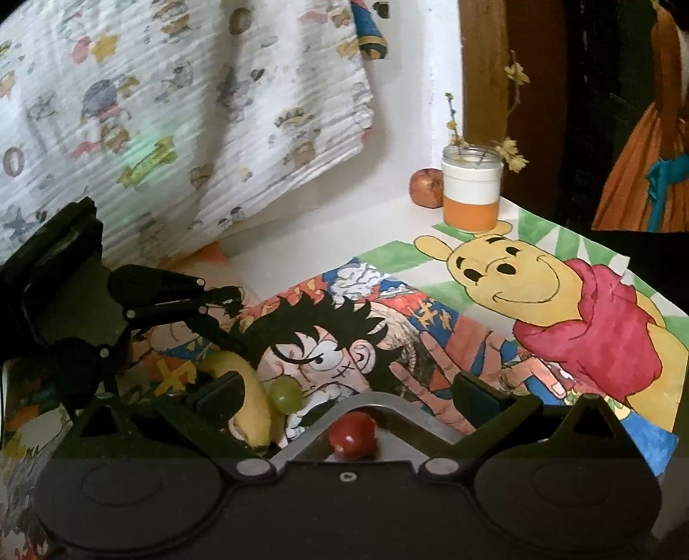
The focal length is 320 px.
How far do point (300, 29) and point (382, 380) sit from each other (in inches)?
15.25

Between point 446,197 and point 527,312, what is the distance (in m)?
0.20

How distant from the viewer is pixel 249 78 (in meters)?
0.30

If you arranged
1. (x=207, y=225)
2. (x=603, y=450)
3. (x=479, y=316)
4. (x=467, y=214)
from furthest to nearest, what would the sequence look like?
(x=467, y=214) → (x=207, y=225) → (x=479, y=316) → (x=603, y=450)

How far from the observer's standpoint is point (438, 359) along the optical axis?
25.3 centimetres

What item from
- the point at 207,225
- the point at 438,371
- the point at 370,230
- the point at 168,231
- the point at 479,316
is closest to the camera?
the point at 438,371

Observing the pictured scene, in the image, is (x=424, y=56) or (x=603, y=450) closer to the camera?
(x=603, y=450)

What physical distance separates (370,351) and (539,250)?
0.27 meters

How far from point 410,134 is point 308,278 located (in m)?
0.30

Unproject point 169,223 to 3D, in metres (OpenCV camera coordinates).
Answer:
(-0.207, -0.085, 0.326)

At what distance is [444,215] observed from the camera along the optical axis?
438mm

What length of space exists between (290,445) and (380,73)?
47.4cm

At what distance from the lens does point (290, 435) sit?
0.22m

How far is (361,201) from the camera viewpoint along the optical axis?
48.7 centimetres

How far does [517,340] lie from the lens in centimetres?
25.4

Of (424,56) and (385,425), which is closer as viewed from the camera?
(385,425)

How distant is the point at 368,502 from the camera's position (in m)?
0.04

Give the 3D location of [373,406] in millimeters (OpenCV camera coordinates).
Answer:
(18, 77, 218)

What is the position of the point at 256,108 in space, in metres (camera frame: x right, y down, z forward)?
(-0.106, -0.220, 0.319)

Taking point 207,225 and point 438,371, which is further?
point 207,225

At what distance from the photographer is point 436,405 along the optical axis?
0.22 meters

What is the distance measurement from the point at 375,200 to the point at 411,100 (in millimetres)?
178

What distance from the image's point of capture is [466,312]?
294mm
